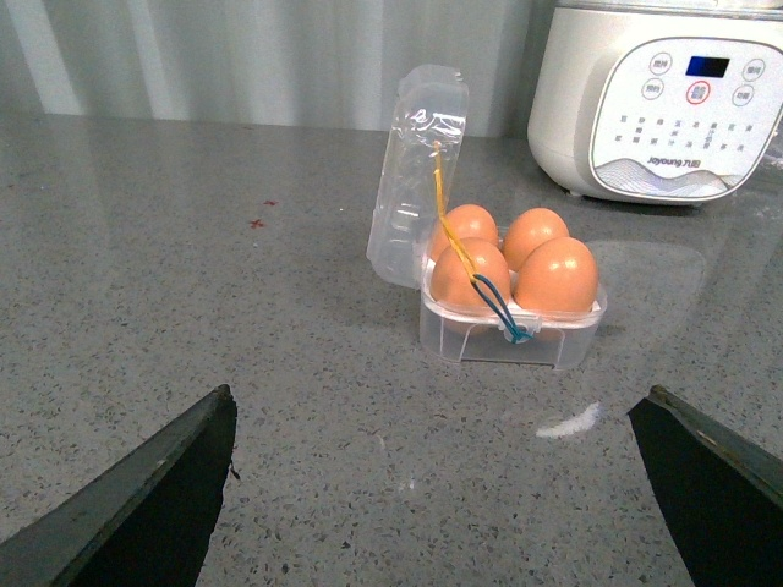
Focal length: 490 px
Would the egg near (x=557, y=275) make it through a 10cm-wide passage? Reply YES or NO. YES.
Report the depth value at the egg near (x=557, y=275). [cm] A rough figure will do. Depth: 24cm.
